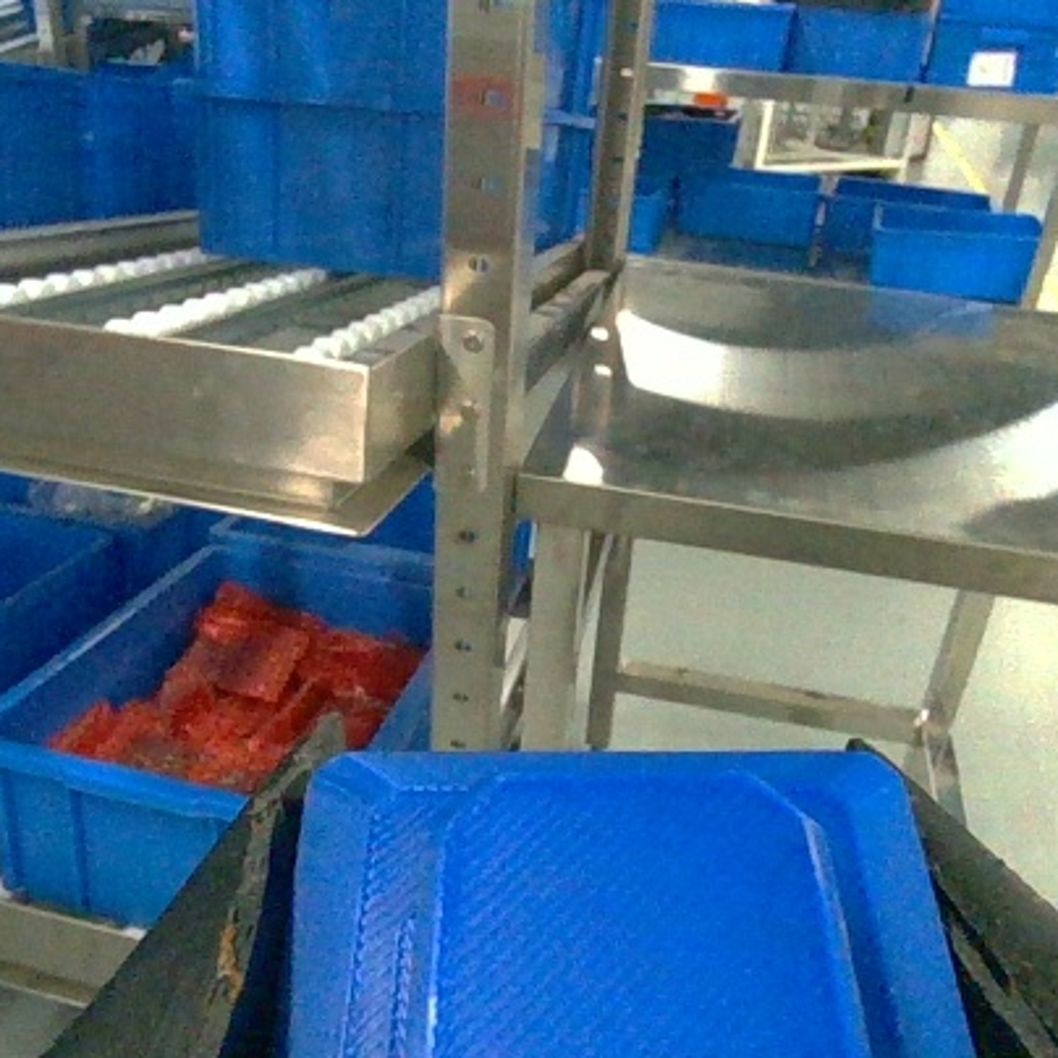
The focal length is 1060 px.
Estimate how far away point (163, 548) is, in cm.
139.4
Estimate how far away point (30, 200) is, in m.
1.06
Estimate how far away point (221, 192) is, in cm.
108.0
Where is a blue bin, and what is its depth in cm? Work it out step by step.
Pixel: (559, 949)
Opposite edges: (291, 953), (946, 953)
Span in the image = 946 - 291 = 655 px
True span ≈ 4.4 cm
Distance from the camera = focal length * true span / span in the image = 1060 * 4.4 / 655 = 7.1 cm
